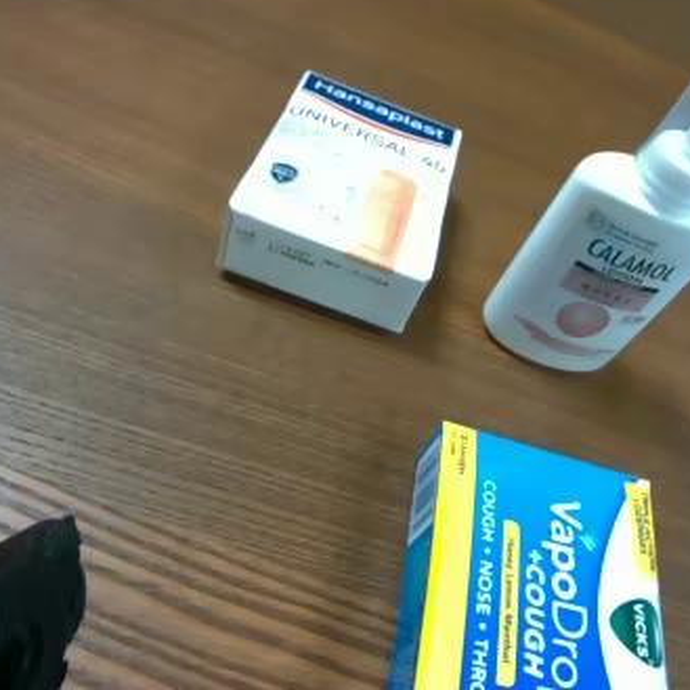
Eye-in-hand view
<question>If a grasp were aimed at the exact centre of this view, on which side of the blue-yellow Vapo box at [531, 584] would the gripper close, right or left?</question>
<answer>left</answer>
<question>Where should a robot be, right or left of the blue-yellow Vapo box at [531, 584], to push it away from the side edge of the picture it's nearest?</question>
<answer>right</answer>
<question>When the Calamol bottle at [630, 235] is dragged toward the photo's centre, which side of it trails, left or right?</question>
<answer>right</answer>
